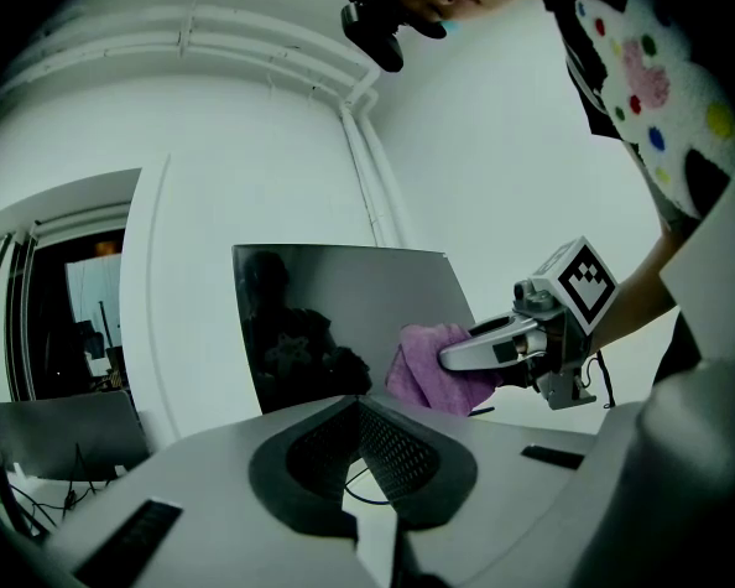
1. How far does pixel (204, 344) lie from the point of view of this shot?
~17.4 inches
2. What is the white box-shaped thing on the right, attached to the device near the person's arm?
A cube with black-and-white marker patterns
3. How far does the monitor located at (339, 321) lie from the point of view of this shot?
~12.0 inches
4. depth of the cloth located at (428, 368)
~7.9 inches
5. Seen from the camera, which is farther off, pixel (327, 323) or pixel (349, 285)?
pixel (349, 285)
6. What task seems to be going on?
Wiping a screen
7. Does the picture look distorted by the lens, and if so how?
Yes, it has a wide-angle fisheye curve
